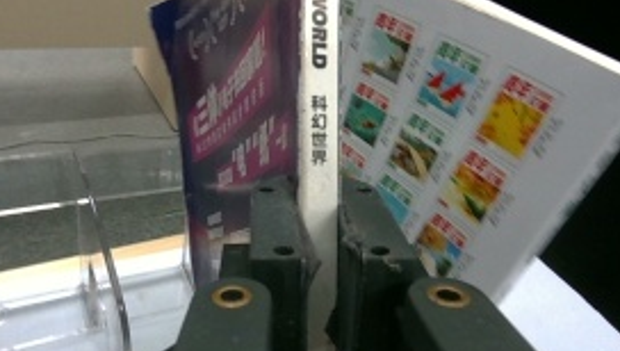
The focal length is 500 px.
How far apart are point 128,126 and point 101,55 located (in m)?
0.585

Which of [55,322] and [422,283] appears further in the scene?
[55,322]

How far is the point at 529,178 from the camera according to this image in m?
0.205

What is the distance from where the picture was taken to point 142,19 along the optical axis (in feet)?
4.752

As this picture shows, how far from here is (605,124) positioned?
182mm

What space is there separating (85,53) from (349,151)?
2163 millimetres

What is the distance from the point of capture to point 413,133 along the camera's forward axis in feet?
0.787

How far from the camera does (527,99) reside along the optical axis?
7.85 inches

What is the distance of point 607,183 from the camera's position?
3.608 feet

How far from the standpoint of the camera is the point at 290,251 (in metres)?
0.080

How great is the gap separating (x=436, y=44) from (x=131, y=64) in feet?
6.959

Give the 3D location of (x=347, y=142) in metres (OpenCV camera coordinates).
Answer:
(0.020, -0.018, 0.270)

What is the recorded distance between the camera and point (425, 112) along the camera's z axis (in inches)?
9.17

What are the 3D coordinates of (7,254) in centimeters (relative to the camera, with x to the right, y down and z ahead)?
(-73.6, 19.2, 113.9)

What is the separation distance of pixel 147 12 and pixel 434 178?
4.622 feet

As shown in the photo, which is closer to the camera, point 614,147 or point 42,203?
point 614,147

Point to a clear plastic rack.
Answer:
(5, 251)

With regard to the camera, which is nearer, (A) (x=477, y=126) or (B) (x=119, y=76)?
(A) (x=477, y=126)
